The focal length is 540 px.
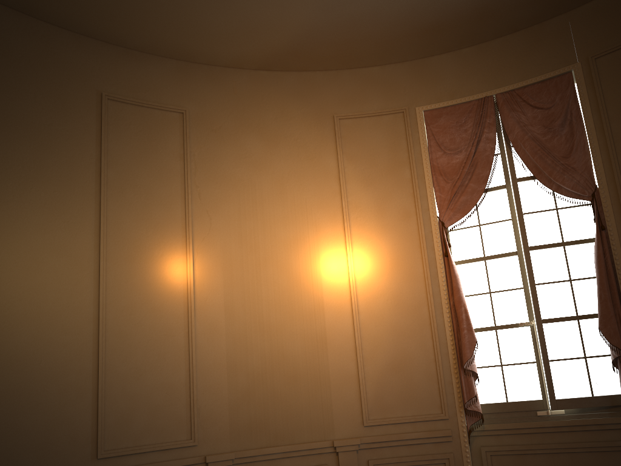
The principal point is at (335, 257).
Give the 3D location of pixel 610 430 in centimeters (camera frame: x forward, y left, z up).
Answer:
(420, -215, -135)

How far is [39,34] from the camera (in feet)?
13.6

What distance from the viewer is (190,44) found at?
462 centimetres

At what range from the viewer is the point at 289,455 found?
4.27 m

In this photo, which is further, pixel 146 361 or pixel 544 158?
pixel 544 158

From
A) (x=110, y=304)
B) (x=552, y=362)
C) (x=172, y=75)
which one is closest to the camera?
(x=110, y=304)

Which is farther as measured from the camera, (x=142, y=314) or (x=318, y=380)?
(x=318, y=380)

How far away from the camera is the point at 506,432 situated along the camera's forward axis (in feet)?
14.6

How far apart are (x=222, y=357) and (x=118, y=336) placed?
807 millimetres

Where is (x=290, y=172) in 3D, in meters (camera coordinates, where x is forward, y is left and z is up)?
(4.89, 0.41, 0.78)

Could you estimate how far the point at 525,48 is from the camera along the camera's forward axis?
4.78 metres

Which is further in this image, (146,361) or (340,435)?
(340,435)

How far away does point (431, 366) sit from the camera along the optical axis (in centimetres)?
451

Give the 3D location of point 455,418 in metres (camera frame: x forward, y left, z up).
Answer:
(4.39, -0.98, -1.31)

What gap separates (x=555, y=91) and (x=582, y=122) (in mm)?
388

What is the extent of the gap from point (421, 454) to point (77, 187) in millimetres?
3415

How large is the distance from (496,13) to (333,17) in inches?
54.8

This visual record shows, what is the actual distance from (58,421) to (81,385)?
0.27 m

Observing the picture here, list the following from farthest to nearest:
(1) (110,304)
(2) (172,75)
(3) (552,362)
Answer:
(2) (172,75) > (3) (552,362) > (1) (110,304)

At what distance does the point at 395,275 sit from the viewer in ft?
15.5

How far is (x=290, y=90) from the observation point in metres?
5.09

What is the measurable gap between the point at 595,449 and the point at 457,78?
3.38m

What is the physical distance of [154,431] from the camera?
3.97 meters
